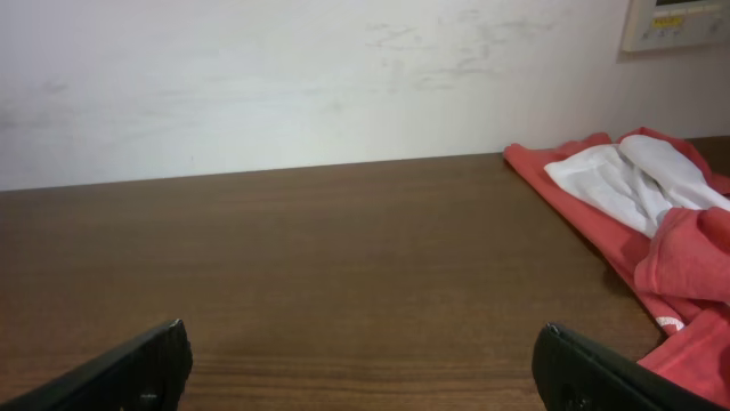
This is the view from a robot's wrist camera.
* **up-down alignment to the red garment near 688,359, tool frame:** Down 135 mm
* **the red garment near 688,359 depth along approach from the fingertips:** 120 mm
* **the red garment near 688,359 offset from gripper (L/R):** Right 230 mm
